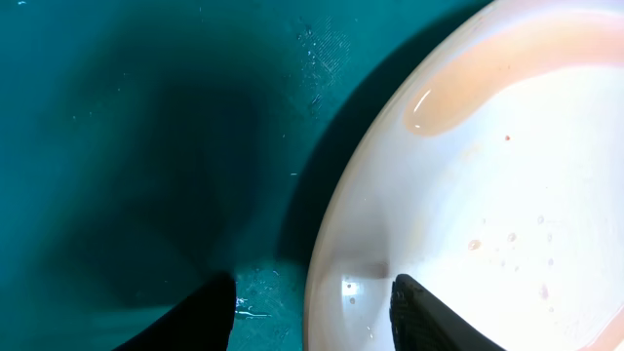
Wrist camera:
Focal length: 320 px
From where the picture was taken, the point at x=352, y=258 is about 9.7 centimetres away.
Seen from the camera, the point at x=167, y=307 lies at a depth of 9.3 centimetres.
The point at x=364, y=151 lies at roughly 9.1 centimetres from the camera.
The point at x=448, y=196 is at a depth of 9.9 centimetres.
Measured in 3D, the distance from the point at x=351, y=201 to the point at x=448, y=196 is 3.2 centimetres.
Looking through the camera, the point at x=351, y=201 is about 9.3 centimetres away.
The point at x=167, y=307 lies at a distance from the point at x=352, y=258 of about 5.7 centimetres.
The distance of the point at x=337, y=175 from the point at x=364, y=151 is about 1.0 centimetres.
